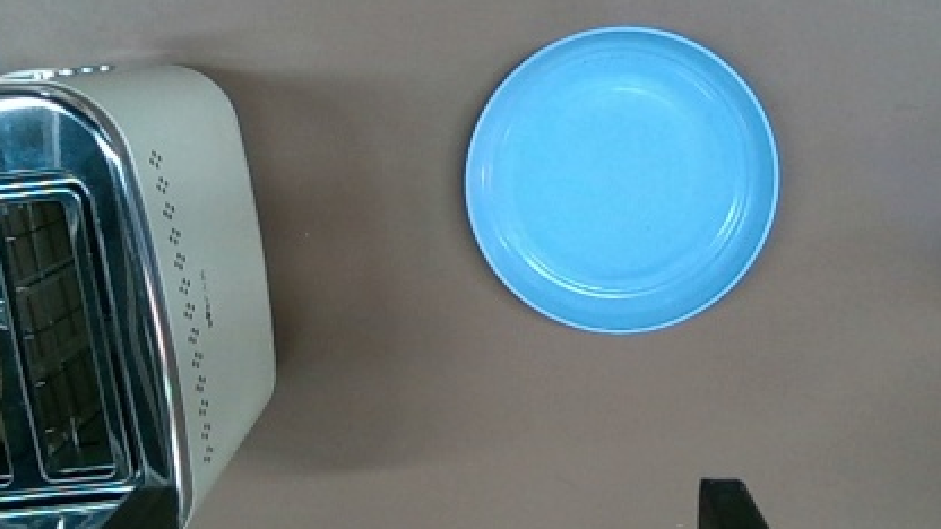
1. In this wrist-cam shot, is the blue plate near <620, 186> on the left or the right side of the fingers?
Right.
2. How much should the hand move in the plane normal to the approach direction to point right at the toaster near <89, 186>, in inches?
7.0 in left; 1.3 in up.
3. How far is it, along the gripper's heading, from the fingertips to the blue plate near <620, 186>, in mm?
412 mm.
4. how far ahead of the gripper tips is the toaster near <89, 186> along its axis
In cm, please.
23.8 cm.
